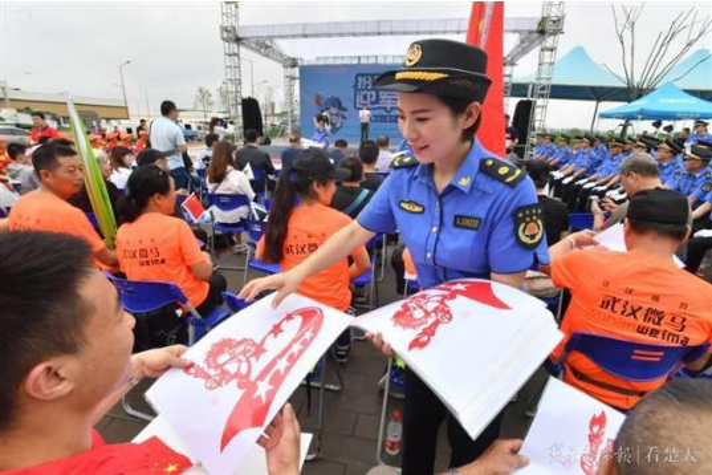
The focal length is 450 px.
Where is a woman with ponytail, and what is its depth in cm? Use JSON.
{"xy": [310, 232], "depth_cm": 217.5}
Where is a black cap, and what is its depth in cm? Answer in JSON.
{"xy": [440, 70], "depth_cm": 106.4}
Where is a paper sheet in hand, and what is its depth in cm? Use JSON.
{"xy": [470, 342], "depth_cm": 95.6}
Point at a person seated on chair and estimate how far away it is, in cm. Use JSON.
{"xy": [633, 292], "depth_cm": 143.8}
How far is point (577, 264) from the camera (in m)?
1.593
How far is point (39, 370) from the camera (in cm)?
67.5
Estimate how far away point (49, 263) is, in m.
0.703
